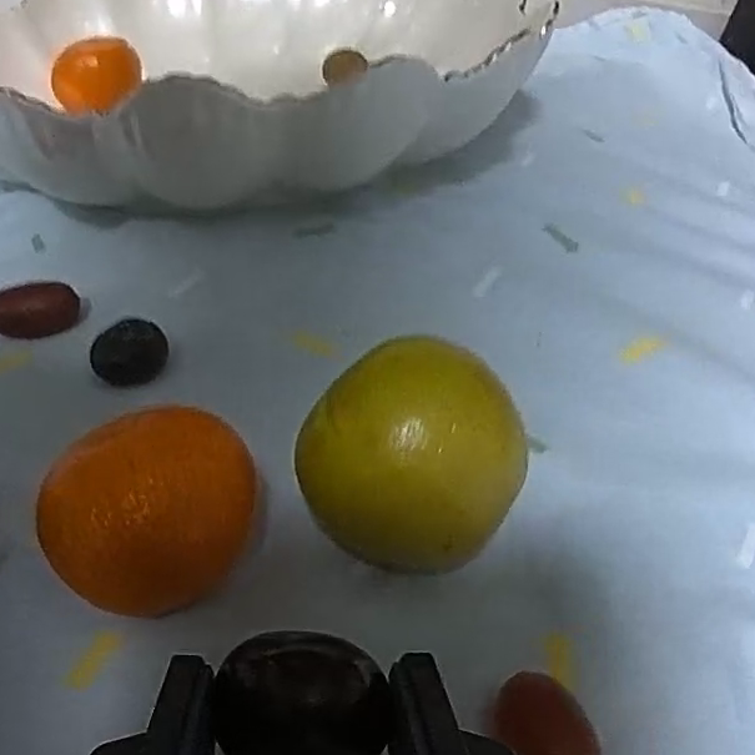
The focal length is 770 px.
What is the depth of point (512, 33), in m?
0.288
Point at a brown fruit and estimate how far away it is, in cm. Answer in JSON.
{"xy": [535, 715], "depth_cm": 13.4}
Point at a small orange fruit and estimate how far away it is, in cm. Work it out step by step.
Location: (147, 507)
Opposite edges: (50, 563), (253, 461)
Span in the image = √((253 - 50)² + (563 - 461)²) = 227 px
Actual span ≈ 4.6 cm
Depth = focal length × actual span / span in the image = 770 × 4.6 / 227 = 15.6 cm
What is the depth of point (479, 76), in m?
0.228
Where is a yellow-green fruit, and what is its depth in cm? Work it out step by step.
Location: (411, 451)
Opposite edges: (345, 548), (482, 362)
Span in the image = √((482 - 345)² + (548 - 362)²) = 231 px
Actual span ≈ 4.7 cm
Depth = focal length × actual span / span in the image = 770 × 4.7 / 231 = 15.7 cm
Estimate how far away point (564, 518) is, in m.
0.175
